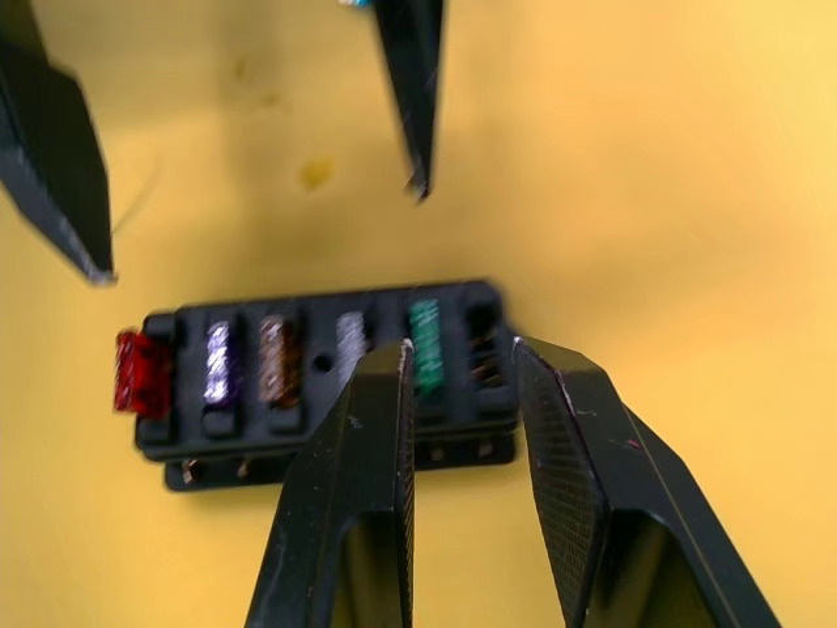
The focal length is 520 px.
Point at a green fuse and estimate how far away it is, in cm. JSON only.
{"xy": [423, 310], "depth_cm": 12.2}
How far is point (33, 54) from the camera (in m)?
0.108
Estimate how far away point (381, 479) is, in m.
0.061
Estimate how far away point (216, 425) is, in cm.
11.4
